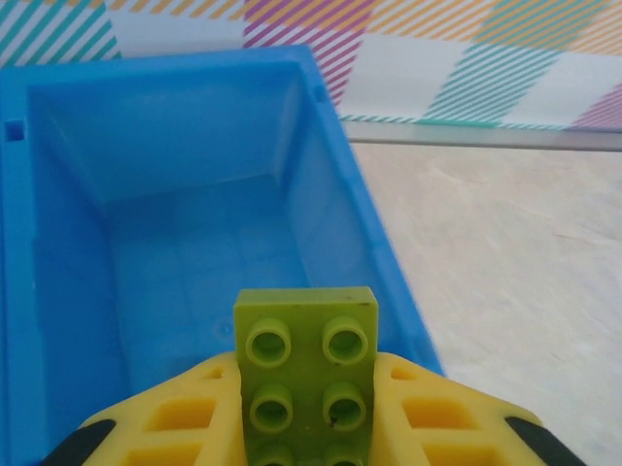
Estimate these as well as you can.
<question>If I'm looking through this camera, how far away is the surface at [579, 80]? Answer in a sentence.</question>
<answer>The surface at [579, 80] sits 35.1 cm from the camera.</answer>
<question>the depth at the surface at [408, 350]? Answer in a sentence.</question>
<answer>The depth of the surface at [408, 350] is 15.7 cm.</answer>
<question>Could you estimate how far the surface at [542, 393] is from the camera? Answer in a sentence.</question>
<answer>The surface at [542, 393] lies at roughly 27.4 cm from the camera.</answer>
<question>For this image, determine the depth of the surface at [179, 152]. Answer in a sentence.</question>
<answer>Measured from the camera, the surface at [179, 152] is 24.5 cm away.</answer>
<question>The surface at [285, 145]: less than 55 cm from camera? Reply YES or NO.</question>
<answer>YES</answer>
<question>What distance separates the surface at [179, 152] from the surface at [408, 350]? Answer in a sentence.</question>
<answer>Between the surface at [179, 152] and the surface at [408, 350], the distance is 18.2 cm.</answer>
